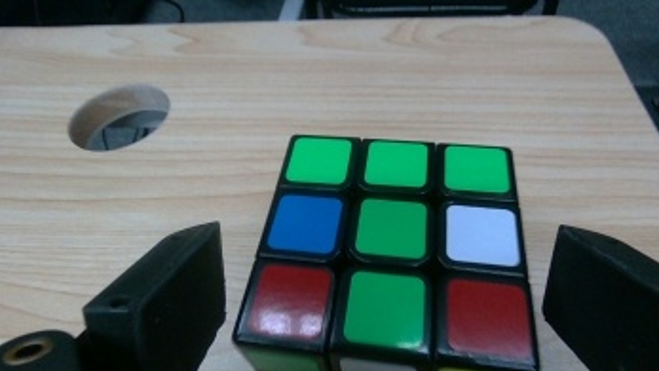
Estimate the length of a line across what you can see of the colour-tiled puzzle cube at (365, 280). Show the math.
Actual size: about 5.4 cm
Endpoints: (252, 272), (528, 292)
Apparent size = sqrt((528 - 252)^2 + (292 - 272)^2) = 277 px
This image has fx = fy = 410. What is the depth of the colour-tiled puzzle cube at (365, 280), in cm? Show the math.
Distance from the camera = focal length * actual size / apparent size = 410 * 5.4 / 277 = 8.0 cm
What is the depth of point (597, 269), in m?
0.08
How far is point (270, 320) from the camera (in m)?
0.08
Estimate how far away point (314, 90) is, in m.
0.21
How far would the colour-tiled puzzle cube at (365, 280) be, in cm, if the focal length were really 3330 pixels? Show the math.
Distance from the camera = focal length * actual size / apparent size = 3330 * 5.4 / 277 = 64.9 cm
